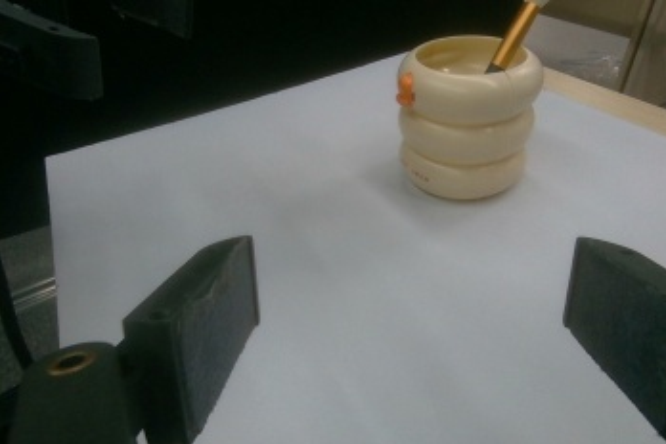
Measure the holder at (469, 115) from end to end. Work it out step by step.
Physical size ≈ 13.1 cm
Endpoints: (466, 34), (477, 198)
Apparent size = √((477 - 466)² + (198 - 34)²) = 164 px
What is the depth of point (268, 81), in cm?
74.2
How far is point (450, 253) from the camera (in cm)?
28.9
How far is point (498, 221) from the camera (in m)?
0.312
